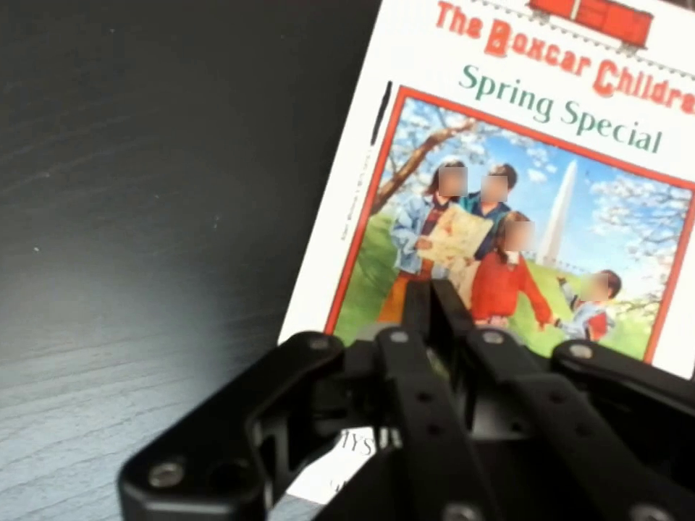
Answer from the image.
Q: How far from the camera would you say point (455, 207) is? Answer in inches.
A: 7.1 in
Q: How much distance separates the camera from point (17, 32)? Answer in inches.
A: 7.4 in
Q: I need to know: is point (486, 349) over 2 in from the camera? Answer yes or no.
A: yes
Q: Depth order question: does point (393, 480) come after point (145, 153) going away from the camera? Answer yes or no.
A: no
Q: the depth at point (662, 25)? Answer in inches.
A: 7.5 in
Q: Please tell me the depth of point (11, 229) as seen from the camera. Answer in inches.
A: 7.4 in
